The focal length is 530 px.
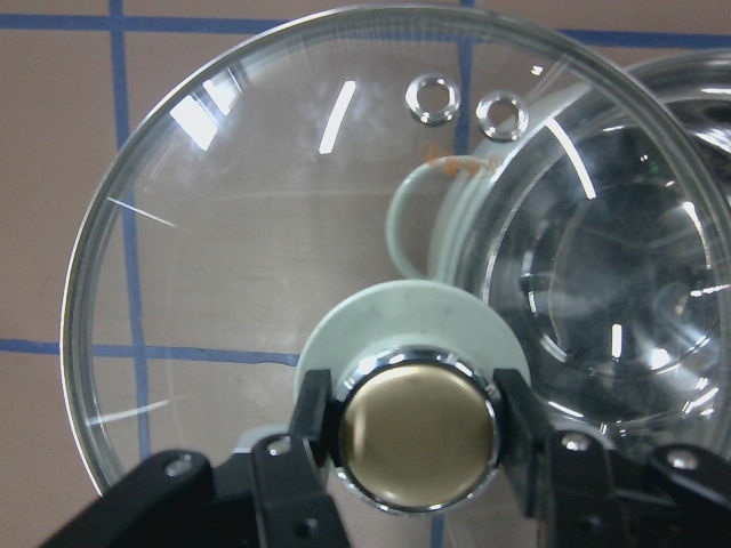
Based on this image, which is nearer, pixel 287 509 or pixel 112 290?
pixel 287 509

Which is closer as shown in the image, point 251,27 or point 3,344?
point 251,27

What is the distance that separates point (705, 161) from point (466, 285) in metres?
0.097

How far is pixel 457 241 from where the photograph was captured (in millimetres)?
217

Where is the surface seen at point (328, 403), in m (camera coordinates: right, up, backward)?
(-0.012, -0.034, -0.136)

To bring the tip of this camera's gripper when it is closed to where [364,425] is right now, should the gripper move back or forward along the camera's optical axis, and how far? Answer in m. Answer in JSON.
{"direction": "back", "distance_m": 0.029}

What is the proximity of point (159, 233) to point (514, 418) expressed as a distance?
0.333 m

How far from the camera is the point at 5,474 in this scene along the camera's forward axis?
44.1 cm

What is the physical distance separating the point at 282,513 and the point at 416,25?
16.0 cm

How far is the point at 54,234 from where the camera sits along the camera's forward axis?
1.303ft

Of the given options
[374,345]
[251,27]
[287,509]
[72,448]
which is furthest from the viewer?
[72,448]

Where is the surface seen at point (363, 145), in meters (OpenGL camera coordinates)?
(-0.007, 0.084, -0.353)

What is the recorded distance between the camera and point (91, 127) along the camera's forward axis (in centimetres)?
38.0

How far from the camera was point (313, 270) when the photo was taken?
39.7 centimetres

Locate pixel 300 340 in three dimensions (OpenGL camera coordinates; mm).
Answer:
(-56, -52, -406)

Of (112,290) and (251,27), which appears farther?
(112,290)

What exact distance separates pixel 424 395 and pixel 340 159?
263 mm

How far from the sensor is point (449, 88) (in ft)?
1.028

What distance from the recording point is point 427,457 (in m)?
0.130

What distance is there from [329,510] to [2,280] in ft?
1.403

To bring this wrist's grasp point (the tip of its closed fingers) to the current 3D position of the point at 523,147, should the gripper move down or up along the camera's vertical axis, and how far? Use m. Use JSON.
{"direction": "up", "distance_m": 0.085}

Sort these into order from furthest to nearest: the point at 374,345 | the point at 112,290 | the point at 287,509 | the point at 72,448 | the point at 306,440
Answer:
the point at 72,448 > the point at 112,290 > the point at 374,345 > the point at 306,440 > the point at 287,509

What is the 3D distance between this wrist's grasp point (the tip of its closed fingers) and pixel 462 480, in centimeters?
3.3

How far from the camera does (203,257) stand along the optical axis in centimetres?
39.8

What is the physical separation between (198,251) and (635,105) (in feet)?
1.012

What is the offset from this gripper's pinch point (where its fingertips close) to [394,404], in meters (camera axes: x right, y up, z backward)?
(-0.007, 0.006, 0.029)

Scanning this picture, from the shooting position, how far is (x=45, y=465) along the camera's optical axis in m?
0.437
